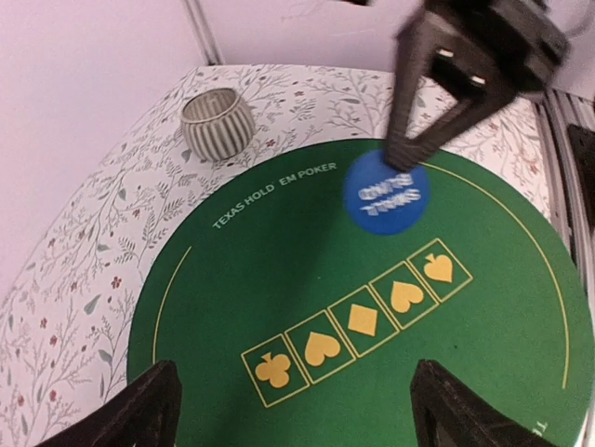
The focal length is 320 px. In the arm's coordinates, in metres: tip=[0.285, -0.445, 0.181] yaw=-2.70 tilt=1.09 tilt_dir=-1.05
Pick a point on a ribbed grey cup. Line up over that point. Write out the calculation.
Ribbed grey cup: at (218, 120)
Spot straight below the gripper: (329, 406)
Offset right in the picture ~ -0.113 m
Offset up in the picture ~ 0.303 m
Picture right, in the arm's axes = (cos(yaw), sin(yaw)) = (cos(-2.70), sin(-2.70)) = (-0.904, -0.427)
Picture up, in the arm's axes = (-sin(yaw), cos(yaw)) = (0.427, -0.904)
Move = offset right * picture right + offset up * picture up = -0.113 * (-0.904, -0.427) + 0.303 * (0.427, -0.904) = (0.232, -0.226) m
New position = tip + move = (0.285, -0.445) + (0.232, -0.226) = (0.517, -0.671) m
Length of the move = sqrt(0.232**2 + (-0.226)**2) = 0.324 m
Lined up to begin with (within 0.02 m)? 0.324 >= 0.02, so no
